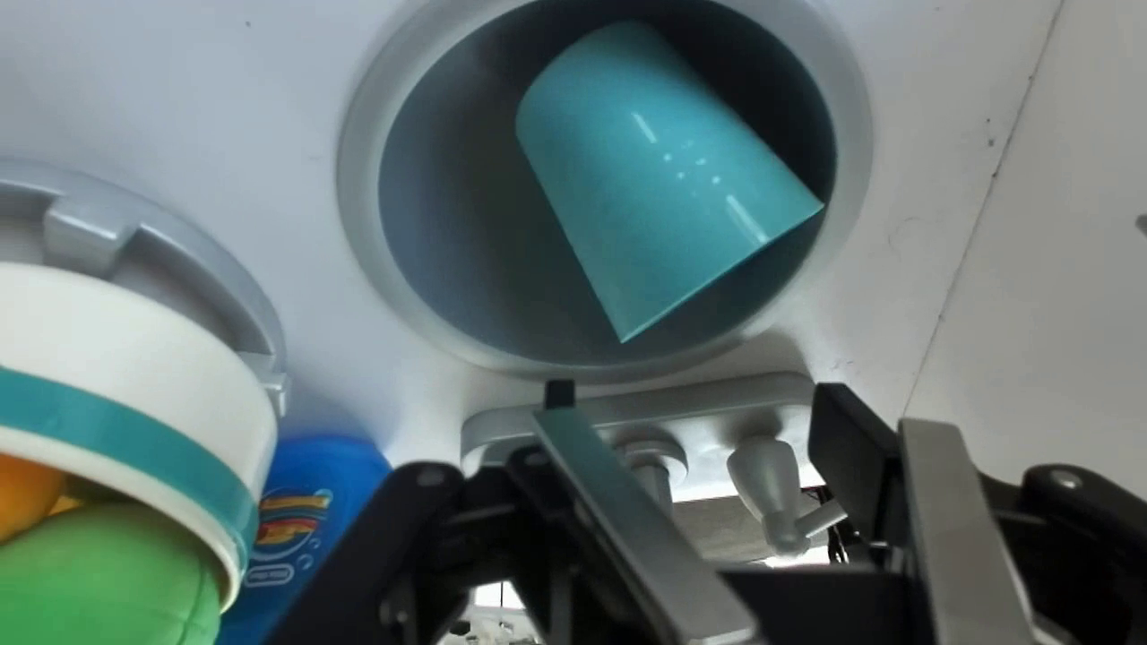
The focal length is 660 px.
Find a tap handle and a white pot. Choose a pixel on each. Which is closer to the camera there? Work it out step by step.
Tap handle: at (762, 474), depth ~ 26.8 cm
White pot: at (116, 358), depth ~ 16.9 cm
Depths: 16.9 < 26.8
Answer: white pot
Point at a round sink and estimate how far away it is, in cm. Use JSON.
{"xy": [360, 179], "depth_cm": 19.4}
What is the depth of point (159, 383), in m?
0.17
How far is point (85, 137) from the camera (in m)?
0.18
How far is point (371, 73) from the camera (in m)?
0.17
